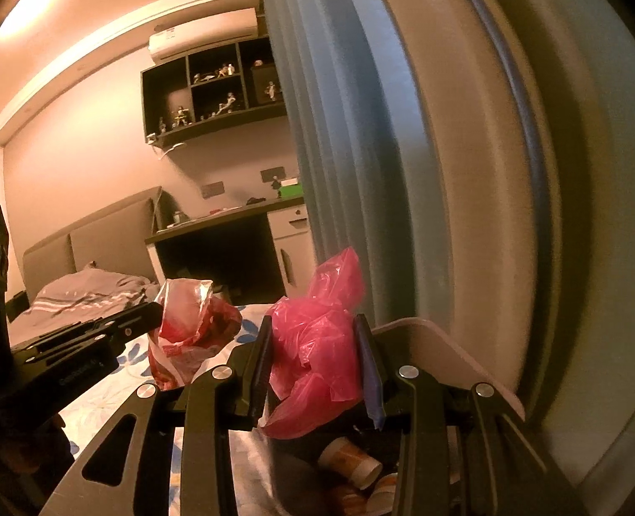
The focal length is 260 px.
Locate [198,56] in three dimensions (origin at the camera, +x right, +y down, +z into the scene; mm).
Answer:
(-794, -1358, 1212)

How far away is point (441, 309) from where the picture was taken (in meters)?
0.468

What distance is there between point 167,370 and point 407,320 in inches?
11.32

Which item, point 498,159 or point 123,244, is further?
point 123,244

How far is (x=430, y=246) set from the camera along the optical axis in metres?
0.460

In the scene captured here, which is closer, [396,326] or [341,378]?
[341,378]

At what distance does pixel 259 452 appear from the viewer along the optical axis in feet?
0.656

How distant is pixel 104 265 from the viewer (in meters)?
1.366

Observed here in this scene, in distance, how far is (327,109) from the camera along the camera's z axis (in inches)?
24.05

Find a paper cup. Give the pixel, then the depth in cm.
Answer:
(351, 459), 27.9 cm

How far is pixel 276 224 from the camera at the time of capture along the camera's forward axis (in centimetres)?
132.1

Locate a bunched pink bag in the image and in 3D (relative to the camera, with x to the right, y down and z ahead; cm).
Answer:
(315, 343), at (-0.1, 3.2, 9.4)

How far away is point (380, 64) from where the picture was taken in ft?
1.265

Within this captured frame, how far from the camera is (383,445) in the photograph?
0.300 meters

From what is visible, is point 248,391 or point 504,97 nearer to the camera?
point 248,391

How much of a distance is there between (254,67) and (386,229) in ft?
5.005

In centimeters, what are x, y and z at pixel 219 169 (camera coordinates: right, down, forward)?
(-69.9, -63.6, 169.1)

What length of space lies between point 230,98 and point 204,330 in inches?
68.96

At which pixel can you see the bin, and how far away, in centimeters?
(450,343), 26.1 centimeters

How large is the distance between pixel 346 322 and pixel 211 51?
1.938 metres
